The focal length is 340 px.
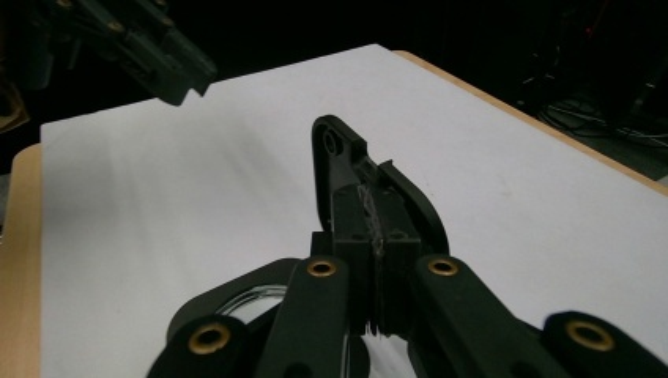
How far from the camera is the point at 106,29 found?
0.180 m

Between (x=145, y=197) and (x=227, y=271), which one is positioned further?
(x=145, y=197)

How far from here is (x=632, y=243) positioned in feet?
0.930

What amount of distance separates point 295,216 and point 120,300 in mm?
144

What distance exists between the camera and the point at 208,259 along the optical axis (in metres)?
0.271

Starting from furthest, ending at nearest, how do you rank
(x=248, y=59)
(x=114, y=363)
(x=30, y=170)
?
(x=248, y=59) → (x=30, y=170) → (x=114, y=363)

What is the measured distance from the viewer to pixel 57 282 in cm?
25.3

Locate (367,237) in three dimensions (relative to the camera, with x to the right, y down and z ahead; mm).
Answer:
(8, 11, 79)

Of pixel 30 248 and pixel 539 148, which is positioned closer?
pixel 30 248

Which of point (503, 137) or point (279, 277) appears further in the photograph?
point (503, 137)

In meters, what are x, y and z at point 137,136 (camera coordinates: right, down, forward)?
(-0.224, -0.060, 0.390)

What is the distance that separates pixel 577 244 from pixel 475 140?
151mm

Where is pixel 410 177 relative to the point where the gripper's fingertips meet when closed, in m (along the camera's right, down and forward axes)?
(0.068, -0.018, 0.228)

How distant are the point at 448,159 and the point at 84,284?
0.341m

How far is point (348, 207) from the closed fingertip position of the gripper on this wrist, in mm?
21

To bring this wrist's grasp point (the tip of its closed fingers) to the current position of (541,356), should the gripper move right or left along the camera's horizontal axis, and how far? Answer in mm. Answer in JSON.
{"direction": "right", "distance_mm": 20}

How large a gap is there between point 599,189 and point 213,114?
1.410ft

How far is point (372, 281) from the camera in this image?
8.0 cm

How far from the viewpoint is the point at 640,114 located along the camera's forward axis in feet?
5.130

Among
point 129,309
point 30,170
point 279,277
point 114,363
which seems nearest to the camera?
point 279,277

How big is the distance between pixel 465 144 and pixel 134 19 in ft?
1.070

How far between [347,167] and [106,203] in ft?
0.909

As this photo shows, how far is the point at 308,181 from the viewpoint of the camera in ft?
1.103

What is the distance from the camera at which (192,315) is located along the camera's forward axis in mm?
154

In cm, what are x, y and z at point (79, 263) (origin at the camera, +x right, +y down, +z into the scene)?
(-19.8, 5.9, 26.6)

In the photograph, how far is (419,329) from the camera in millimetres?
70

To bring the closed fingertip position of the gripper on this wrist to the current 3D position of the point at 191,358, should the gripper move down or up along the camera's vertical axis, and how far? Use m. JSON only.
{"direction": "down", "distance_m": 0.019}
